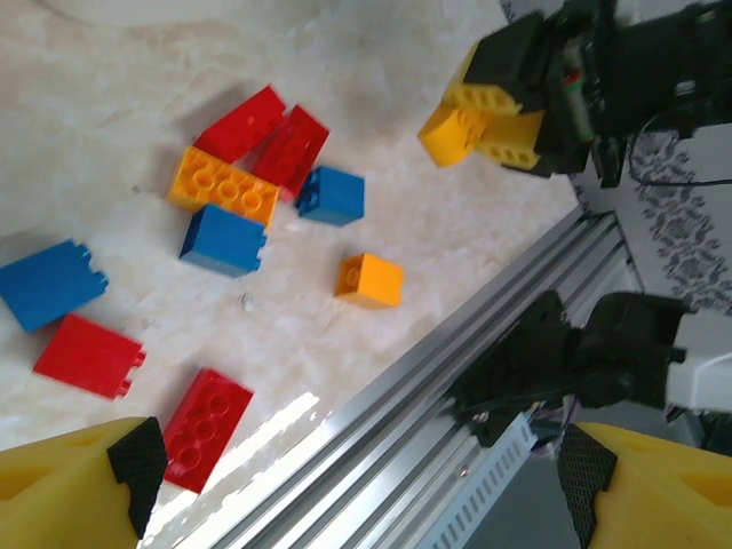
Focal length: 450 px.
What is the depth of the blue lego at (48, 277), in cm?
20.8
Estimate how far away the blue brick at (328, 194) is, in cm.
32.7
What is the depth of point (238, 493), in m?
0.283
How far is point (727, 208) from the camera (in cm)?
53.9
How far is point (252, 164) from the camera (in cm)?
31.7
